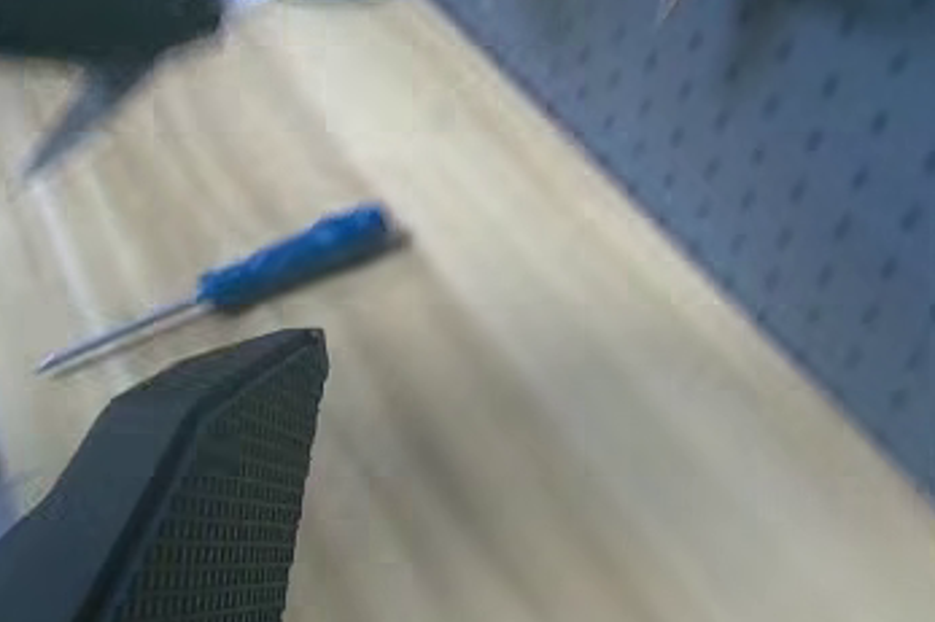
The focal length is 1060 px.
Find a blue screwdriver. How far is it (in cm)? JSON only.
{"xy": [343, 240], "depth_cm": 43.5}
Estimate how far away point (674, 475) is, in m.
0.369
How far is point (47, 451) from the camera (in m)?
0.366
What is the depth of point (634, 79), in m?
0.441
